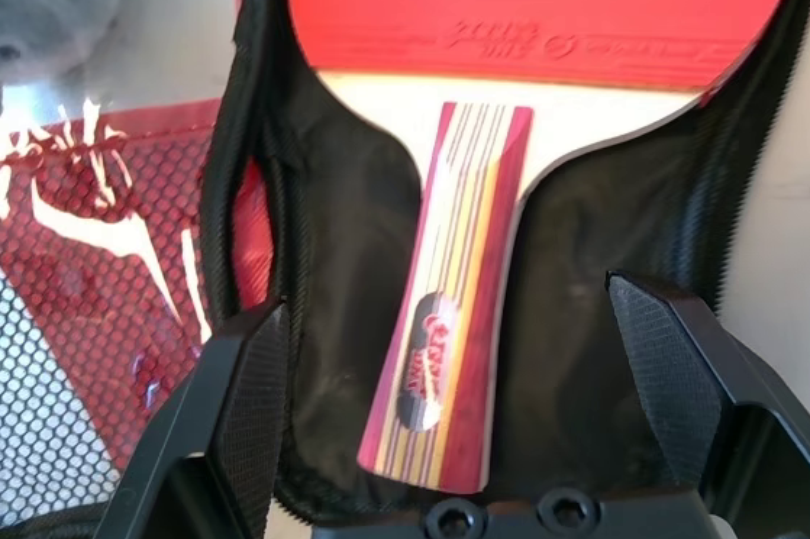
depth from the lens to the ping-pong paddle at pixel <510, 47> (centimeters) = 16.7
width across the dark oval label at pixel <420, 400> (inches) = 0.5
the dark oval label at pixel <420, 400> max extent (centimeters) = 3.6
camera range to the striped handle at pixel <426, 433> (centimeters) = 15.1
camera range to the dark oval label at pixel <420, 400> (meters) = 0.152
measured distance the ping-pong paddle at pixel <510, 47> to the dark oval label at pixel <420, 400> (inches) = 4.1
